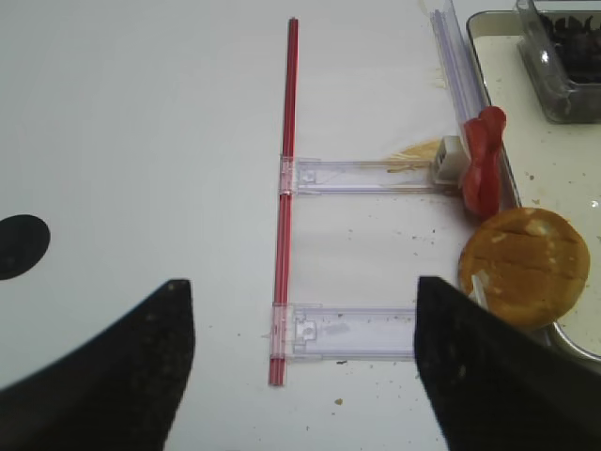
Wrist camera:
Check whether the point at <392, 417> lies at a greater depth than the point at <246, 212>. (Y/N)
N
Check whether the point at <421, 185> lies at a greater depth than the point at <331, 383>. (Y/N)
Y
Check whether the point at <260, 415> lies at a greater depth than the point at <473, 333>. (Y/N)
Y
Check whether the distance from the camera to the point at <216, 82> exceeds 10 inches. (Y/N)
Y
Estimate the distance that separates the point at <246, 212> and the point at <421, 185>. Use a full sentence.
The point at <421, 185> lies at a distance from the point at <246, 212> of about 6.0 inches.
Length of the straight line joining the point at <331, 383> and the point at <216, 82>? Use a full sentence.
The distance separating the point at <331, 383> and the point at <216, 82> is roughly 12.6 inches.
